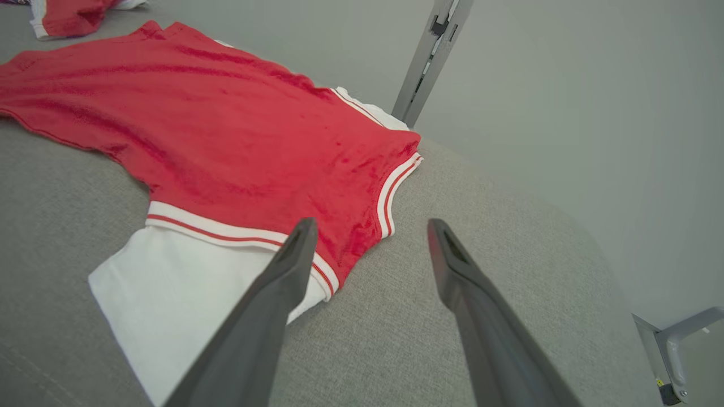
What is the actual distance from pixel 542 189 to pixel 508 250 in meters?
0.496

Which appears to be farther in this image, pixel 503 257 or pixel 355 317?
pixel 503 257

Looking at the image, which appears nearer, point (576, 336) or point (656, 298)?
point (576, 336)

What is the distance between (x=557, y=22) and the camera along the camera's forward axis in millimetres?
513

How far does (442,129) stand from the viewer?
0.712 m

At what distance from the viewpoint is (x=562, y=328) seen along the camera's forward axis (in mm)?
245

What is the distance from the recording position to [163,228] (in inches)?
7.24

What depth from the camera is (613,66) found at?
0.511 metres

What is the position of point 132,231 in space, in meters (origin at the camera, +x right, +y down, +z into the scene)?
(-0.159, 0.020, 0.189)

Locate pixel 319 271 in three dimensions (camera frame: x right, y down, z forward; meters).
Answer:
(-0.029, 0.046, 0.187)

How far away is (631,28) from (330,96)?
22.01 inches

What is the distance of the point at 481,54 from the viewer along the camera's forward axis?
1.942 ft

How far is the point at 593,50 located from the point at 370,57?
45.8 cm

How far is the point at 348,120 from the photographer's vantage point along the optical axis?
1.189 ft

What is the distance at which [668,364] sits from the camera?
721mm

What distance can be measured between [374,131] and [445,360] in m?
0.266

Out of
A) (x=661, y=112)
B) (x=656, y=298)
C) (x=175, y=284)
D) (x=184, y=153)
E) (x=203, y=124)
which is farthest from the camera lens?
(x=656, y=298)

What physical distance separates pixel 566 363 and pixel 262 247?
25.7 centimetres

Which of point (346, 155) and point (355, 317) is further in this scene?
point (346, 155)

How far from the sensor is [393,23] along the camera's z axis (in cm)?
62.6

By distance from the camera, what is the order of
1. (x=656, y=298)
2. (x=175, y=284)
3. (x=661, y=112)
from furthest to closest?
(x=656, y=298) > (x=661, y=112) > (x=175, y=284)

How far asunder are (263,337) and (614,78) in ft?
2.424

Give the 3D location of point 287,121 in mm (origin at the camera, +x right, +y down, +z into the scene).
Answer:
(-85, -93, 317)
